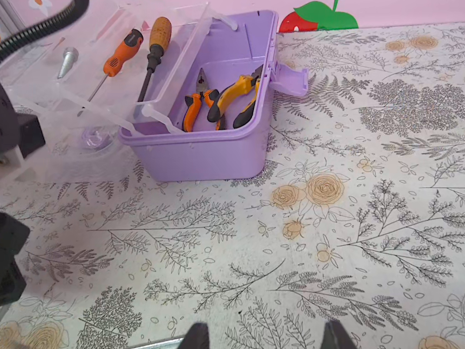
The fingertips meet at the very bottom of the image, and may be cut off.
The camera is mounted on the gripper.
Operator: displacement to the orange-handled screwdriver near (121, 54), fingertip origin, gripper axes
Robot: Left by 19 centimetres, up by 2 centimetres and forward by 38 centimetres.
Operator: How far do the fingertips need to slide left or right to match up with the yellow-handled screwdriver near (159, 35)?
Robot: Left by 14 centimetres.
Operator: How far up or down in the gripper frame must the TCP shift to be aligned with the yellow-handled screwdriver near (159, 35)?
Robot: Up by 4 centimetres.
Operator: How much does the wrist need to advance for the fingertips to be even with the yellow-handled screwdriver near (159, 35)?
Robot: Roughly 38 centimetres.
